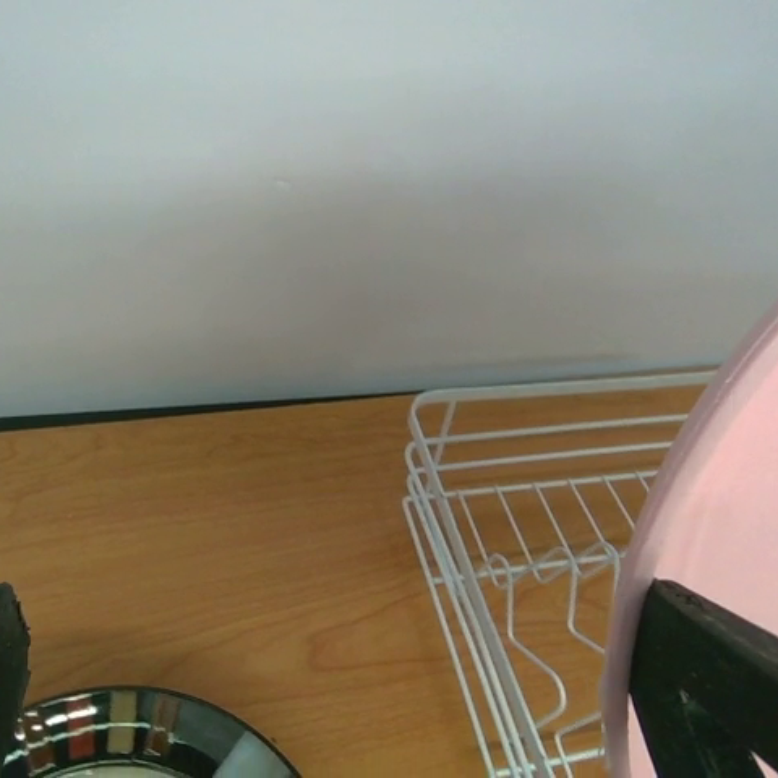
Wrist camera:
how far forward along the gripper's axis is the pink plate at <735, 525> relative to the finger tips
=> Approx. 1.4 cm.
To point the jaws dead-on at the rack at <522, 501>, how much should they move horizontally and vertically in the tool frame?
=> The in-plane displacement from the gripper axis to the rack at <522, 501> amounts to 15.7 cm to the right and 20.9 cm down.
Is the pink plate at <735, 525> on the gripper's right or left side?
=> The answer is right.
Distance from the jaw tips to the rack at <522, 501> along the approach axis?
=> 33.6 cm in the pointing direction.
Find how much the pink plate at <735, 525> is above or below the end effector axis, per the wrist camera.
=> 0.8 cm up in the wrist view.
